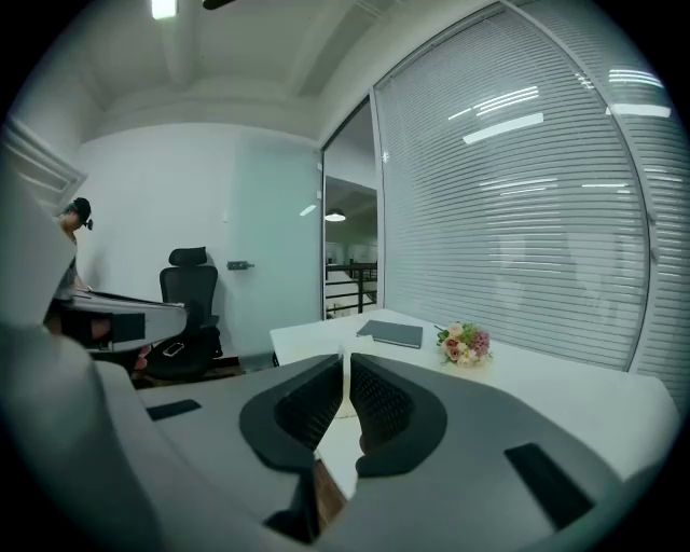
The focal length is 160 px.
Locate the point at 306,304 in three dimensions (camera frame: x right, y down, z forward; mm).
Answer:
(-399, 318, 1672)

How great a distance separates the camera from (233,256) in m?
1.275

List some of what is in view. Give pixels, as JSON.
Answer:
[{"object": "thin drawstring", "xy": [346, 371]}]

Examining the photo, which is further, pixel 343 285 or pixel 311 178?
pixel 343 285

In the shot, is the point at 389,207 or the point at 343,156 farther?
the point at 343,156

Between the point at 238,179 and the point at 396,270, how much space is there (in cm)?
158.0

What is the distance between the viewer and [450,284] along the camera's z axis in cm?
58.6

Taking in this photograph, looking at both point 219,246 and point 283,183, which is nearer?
point 219,246

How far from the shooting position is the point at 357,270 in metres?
2.361

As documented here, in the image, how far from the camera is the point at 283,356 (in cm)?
41.5

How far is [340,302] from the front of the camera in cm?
233.3

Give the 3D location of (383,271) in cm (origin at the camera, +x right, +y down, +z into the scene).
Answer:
(22.0, -1.9, 90.3)

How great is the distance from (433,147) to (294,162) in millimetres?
1444

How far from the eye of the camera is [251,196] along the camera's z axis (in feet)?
4.286

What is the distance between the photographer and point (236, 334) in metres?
1.325

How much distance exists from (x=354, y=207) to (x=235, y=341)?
284.9 cm

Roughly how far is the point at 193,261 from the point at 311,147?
1.685m

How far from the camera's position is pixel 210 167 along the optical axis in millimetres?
1078
